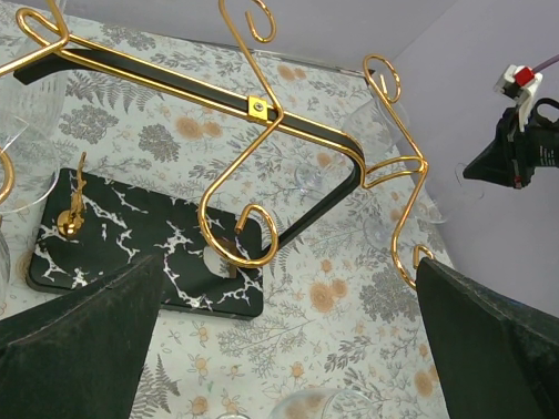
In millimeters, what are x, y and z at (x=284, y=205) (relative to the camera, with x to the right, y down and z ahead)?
(8, -6, 678)

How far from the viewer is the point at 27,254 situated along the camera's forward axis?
441 mm

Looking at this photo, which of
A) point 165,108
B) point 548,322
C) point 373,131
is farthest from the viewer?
point 373,131

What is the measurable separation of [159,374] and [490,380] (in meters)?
0.428

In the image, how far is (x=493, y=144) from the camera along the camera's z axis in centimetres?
59.3

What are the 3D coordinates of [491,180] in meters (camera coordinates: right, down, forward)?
(0.311, -0.043, 0.625)

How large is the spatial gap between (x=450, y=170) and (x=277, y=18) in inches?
18.28

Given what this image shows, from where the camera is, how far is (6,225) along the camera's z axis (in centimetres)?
44.5

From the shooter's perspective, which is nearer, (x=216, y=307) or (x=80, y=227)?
(x=80, y=227)

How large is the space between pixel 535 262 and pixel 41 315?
0.868 metres

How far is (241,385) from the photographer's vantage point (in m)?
0.503

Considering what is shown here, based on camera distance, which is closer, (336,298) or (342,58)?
(336,298)

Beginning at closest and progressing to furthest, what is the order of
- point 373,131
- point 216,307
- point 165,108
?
point 216,307 < point 165,108 < point 373,131

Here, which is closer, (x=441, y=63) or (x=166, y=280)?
(x=166, y=280)

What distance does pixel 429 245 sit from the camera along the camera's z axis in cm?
85.2

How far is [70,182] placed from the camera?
0.484 metres

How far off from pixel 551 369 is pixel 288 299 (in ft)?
1.769

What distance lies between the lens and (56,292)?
437 millimetres

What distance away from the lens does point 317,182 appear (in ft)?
2.454

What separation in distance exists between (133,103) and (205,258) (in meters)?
0.245

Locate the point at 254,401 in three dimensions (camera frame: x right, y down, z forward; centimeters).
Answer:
(-2.9, 22.4, 50.3)

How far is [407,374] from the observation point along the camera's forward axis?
0.658m

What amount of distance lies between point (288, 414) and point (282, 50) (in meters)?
0.669
